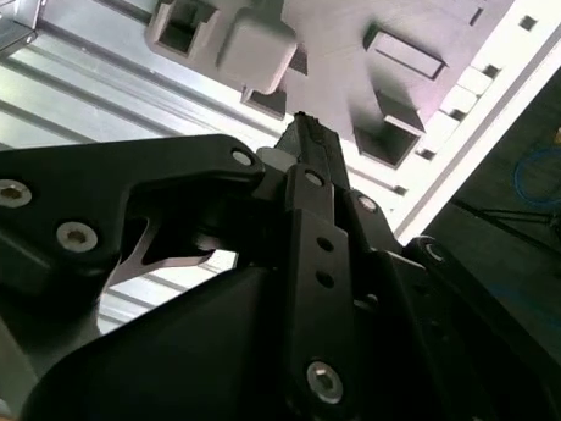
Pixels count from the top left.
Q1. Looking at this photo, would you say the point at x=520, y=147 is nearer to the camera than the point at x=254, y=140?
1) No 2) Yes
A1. 1

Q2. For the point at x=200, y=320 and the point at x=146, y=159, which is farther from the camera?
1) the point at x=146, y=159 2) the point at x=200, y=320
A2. 1

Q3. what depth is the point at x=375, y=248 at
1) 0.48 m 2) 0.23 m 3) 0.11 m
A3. 3

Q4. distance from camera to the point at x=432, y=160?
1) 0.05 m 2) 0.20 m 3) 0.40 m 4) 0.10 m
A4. 3

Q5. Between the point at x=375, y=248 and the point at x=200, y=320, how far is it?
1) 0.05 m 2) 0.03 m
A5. 1

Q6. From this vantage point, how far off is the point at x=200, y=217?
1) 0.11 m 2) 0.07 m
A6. 1

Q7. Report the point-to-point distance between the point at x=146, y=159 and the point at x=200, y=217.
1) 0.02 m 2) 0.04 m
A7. 1

